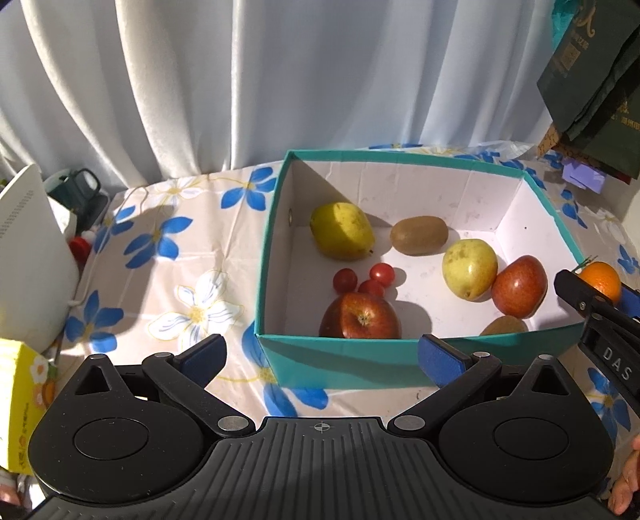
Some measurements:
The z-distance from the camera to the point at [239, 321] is 28.7 centimeters.
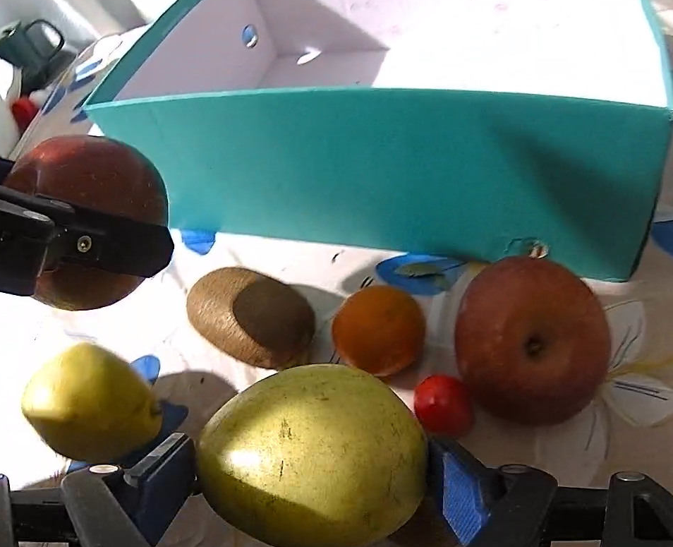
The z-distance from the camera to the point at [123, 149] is 17.3 centimeters.
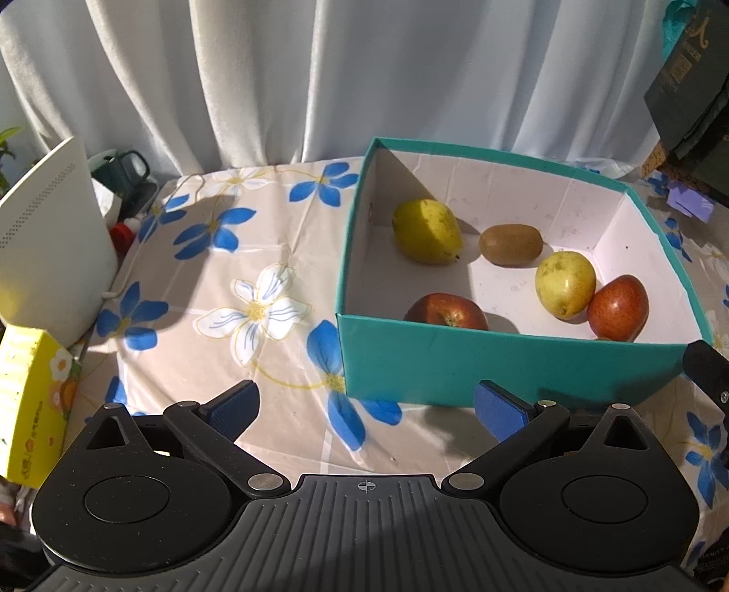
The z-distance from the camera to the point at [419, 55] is 36.3 centimeters.
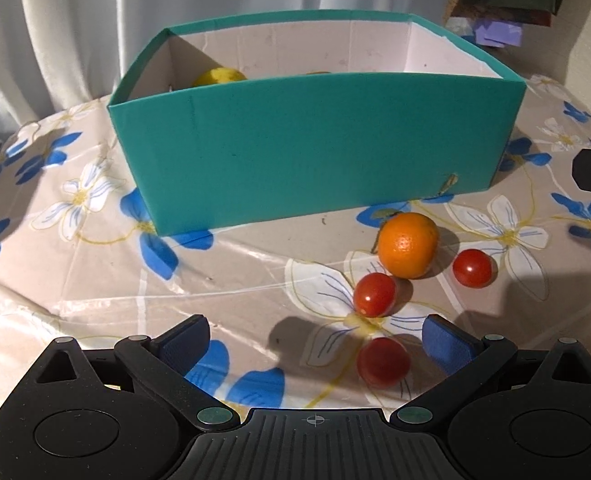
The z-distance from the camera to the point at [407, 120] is 20.0 centimeters.
